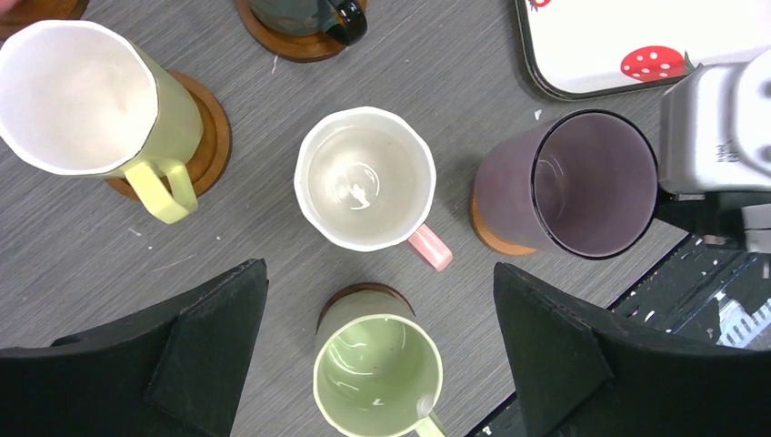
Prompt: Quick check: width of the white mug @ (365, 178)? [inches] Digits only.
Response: 3.2

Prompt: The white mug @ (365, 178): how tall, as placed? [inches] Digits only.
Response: 4.7

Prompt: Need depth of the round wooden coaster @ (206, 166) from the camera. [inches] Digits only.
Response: 12.7

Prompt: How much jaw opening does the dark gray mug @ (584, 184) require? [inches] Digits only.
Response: 3.3

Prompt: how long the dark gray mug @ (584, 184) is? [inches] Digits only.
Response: 4.7

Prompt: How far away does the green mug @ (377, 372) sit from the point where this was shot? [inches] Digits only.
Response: 13.4

